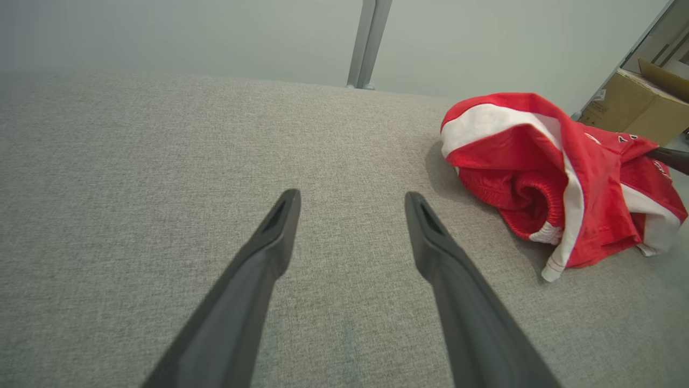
**depth check: the cardboard box at pixel (x=635, y=108) vs pixel (x=241, y=58), which is farther**
cardboard box at pixel (x=635, y=108)

**In this picture, how far from the camera is the garment at pixel (x=544, y=161) (cm)? Roughly is fine. Digits only.**
20

**Give me the direct distance from the garment at pixel (x=544, y=161) to the cardboard box at pixel (x=635, y=108). (in cm) Roughly is fine. Digits only.**
105

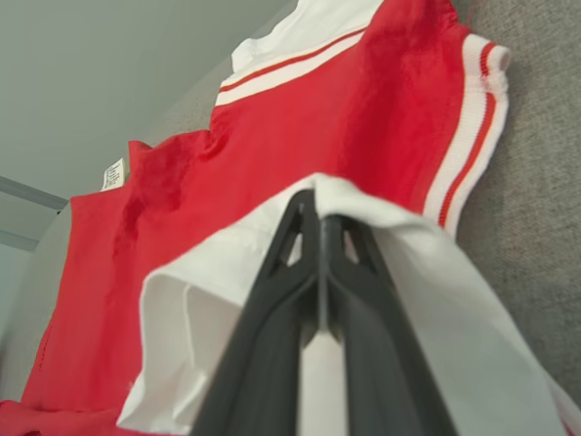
**depth check: pixel (x=556, y=38) vs pixel (x=8, y=250), which is farther**
pixel (x=8, y=250)

**In this picture, how far from the camera is pixel (x=571, y=80) (cm)? Roughly is fine. Digits only.**
13

**Give me the direct distance from pixel (x=409, y=146) to pixel (x=206, y=149). (in cm) Roughly is fine. Digits only.**
15

